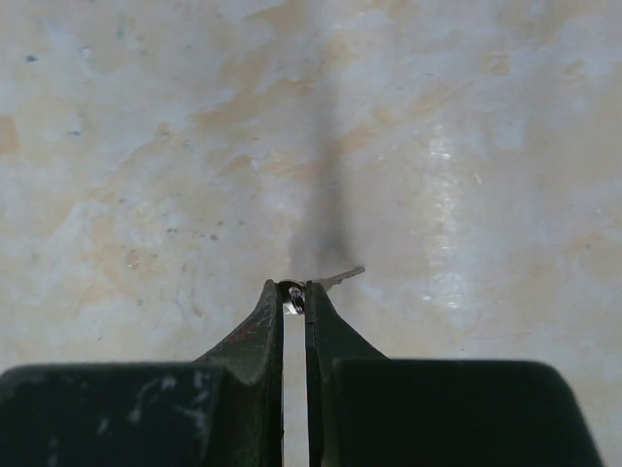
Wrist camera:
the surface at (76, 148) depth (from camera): 17.2 centimetres.
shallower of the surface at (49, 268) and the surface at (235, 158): The surface at (235, 158).
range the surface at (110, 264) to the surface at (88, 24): 10.6 centimetres.
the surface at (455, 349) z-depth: 18.0 centimetres.
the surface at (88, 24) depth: 15.6 centimetres.
